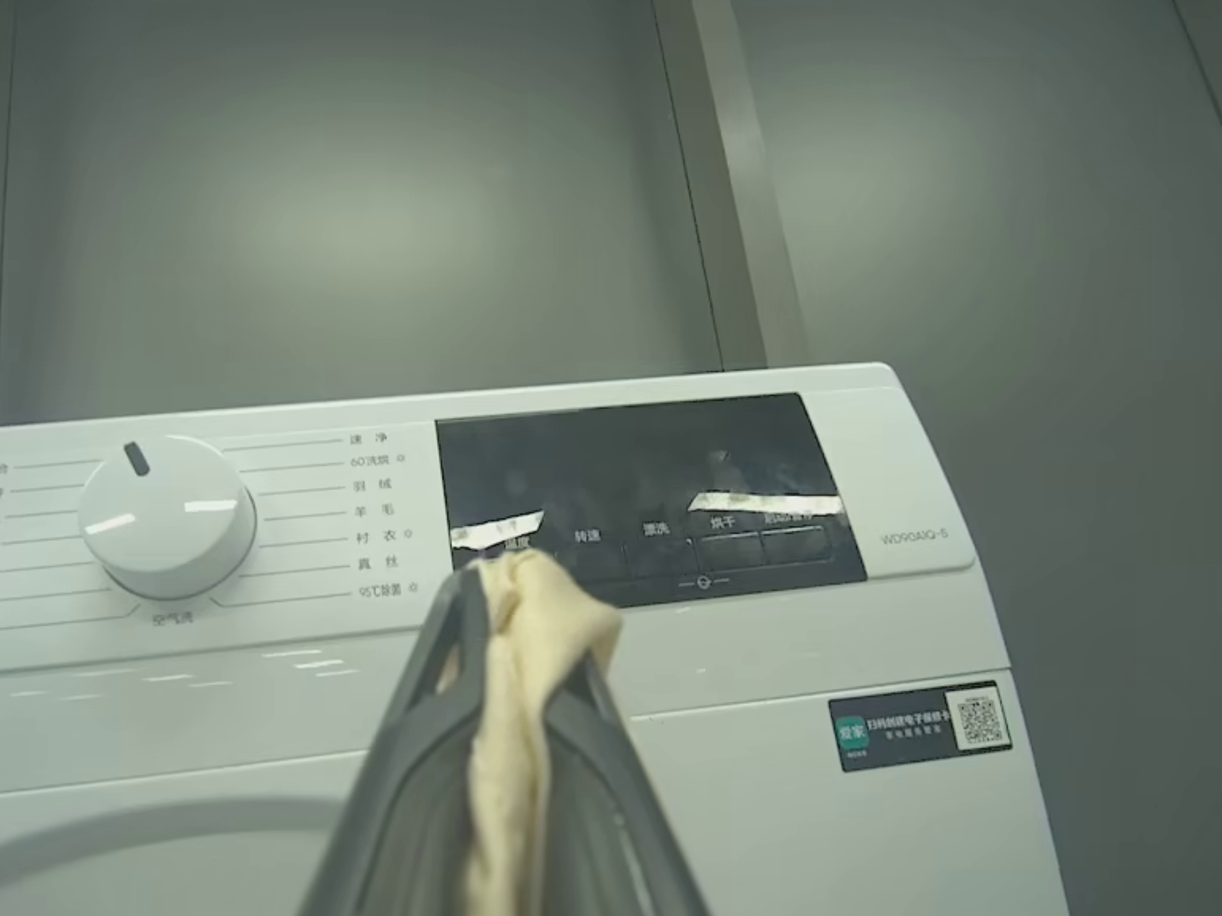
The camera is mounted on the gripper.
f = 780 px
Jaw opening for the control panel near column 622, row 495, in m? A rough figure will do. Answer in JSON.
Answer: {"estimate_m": 0.07}
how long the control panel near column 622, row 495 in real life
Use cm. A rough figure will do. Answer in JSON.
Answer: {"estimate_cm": 13}
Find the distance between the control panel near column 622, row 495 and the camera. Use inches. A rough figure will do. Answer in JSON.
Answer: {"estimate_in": 10}
